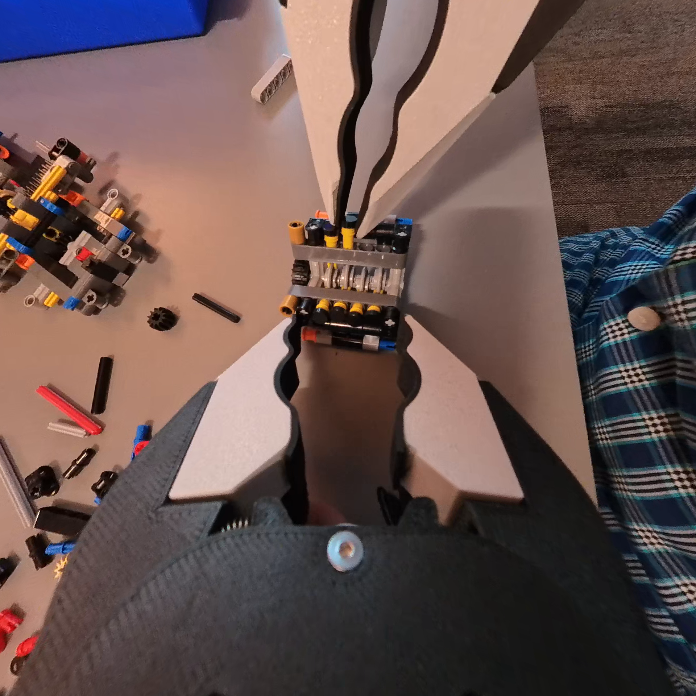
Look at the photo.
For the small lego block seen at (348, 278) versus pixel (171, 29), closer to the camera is the small lego block seen at (348, 278).
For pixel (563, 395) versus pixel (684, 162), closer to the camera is pixel (563, 395).
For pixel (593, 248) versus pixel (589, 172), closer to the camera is pixel (593, 248).
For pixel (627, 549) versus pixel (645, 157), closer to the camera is pixel (627, 549).
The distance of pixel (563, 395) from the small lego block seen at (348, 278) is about 0.115m.
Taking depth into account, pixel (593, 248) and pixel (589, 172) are 1.062m apart.
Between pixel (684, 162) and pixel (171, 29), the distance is 1.465m.
